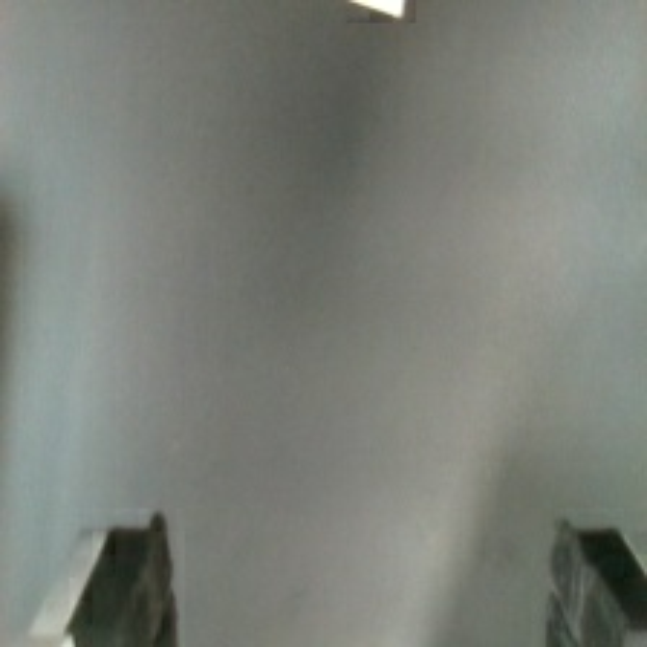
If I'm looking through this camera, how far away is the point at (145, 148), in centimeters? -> about 12.8cm
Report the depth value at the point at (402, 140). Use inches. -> about 5.1in
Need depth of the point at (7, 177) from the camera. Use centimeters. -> about 12.8cm
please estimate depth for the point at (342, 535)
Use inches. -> about 6.4in
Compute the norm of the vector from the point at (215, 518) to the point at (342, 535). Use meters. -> about 0.044m
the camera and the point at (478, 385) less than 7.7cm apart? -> no
